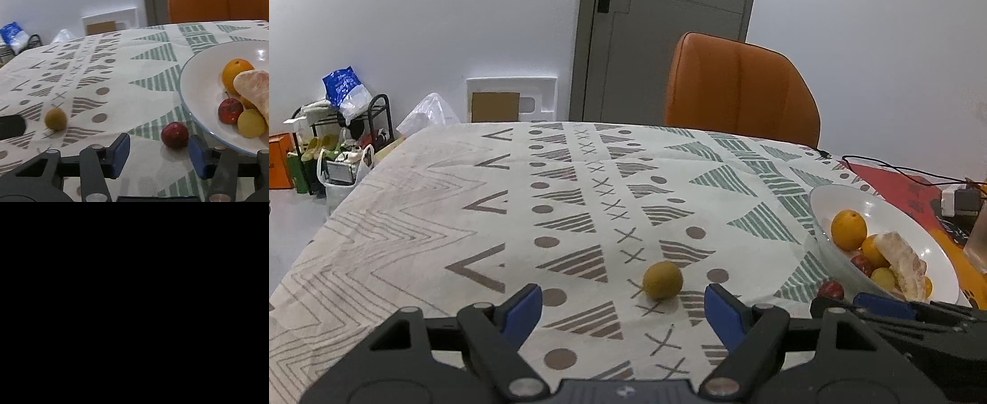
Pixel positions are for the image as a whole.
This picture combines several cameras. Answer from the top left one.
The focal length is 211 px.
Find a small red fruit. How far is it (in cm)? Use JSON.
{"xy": [175, 135], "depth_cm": 18.1}
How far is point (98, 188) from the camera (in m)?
0.061
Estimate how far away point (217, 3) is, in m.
0.699
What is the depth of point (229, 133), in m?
0.183
